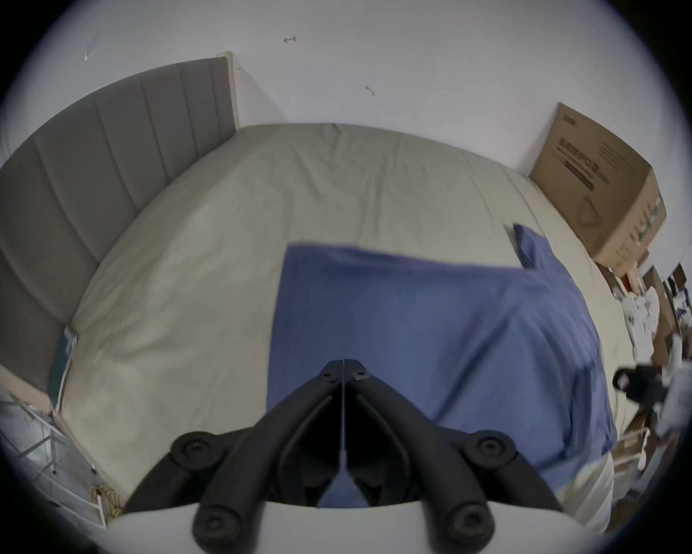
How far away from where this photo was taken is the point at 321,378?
89 mm

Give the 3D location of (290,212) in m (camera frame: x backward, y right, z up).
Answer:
(-0.350, -0.096, 0.111)

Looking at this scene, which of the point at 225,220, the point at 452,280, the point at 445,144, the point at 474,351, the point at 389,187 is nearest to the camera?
the point at 474,351

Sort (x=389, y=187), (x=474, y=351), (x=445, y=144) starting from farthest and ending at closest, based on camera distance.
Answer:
(x=445, y=144)
(x=389, y=187)
(x=474, y=351)

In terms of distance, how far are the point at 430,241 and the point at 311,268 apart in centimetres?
20.4

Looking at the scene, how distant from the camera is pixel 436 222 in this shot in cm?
37.3

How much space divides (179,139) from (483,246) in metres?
0.83

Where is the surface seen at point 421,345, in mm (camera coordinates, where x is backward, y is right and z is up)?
(-231, 89, -80)

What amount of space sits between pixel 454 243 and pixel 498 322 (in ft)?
0.51

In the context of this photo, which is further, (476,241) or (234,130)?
(234,130)

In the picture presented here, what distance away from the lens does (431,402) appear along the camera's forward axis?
7.53 inches

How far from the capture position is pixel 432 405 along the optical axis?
0.622 ft

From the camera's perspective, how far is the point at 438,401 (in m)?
0.19

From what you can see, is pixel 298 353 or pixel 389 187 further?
pixel 389 187

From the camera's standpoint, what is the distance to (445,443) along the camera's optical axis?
0.154 feet

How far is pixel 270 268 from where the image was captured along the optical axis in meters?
0.28

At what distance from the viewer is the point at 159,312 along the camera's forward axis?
217mm

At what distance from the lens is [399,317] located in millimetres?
251

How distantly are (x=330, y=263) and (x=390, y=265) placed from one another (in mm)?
85

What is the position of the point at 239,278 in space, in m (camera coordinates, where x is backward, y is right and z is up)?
(-0.263, -0.143, -0.003)

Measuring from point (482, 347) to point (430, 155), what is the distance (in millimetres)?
636

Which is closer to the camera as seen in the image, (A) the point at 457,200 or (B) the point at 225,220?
(B) the point at 225,220

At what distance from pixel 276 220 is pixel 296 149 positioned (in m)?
0.34
